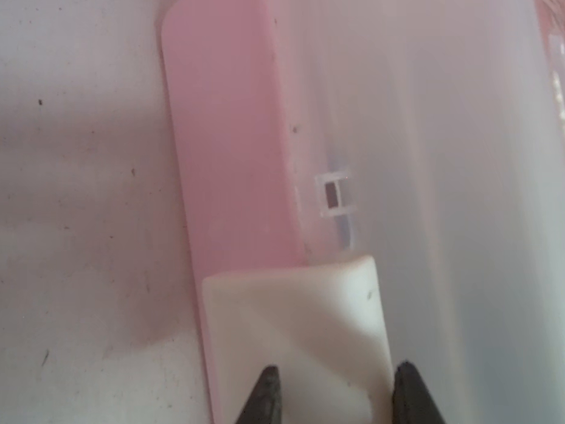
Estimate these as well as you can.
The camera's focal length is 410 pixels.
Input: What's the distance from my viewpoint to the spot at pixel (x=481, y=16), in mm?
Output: The spot at pixel (x=481, y=16) sits about 78 millimetres away.
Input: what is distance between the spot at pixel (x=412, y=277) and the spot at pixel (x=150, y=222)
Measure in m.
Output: approx 0.101 metres
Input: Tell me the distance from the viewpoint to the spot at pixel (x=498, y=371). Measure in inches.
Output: The camera is 3.4 inches from the spot at pixel (x=498, y=371).
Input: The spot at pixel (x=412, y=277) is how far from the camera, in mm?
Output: Maybe 92 millimetres.
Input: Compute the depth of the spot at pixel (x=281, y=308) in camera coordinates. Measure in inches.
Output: Its depth is about 3.6 inches.
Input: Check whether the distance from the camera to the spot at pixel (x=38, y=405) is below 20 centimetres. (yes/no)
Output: yes
